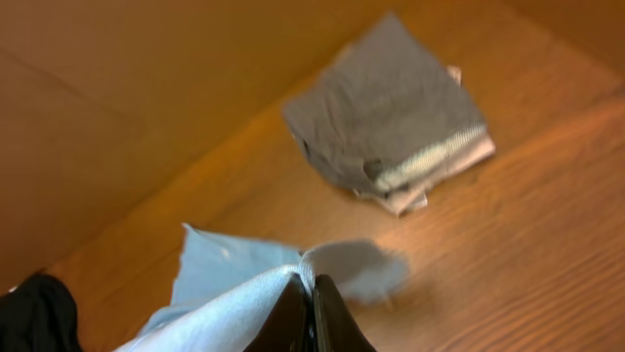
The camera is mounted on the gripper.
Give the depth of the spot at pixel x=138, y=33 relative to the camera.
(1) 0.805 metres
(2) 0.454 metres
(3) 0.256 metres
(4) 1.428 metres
(2) 0.454 metres

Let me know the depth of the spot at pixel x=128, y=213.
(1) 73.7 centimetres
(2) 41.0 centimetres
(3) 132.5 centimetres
(1) 73.7 centimetres

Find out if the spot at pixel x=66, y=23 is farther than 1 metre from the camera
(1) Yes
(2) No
(2) No

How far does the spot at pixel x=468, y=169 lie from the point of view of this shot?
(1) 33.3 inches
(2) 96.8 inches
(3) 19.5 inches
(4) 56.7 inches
(3) 19.5 inches

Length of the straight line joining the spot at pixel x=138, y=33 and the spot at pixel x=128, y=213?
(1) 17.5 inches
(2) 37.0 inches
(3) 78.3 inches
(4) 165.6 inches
(1) 17.5 inches

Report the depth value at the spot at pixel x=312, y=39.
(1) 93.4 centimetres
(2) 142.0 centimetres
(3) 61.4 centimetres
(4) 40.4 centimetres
(3) 61.4 centimetres

